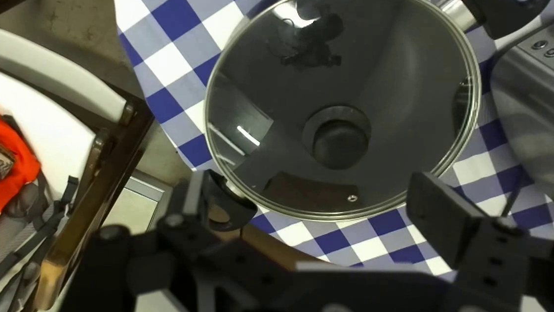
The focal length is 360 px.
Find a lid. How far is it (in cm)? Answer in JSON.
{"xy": [298, 100], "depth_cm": 34.6}
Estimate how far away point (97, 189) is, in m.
0.701
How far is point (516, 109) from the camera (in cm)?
37.8
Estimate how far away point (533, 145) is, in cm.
38.1
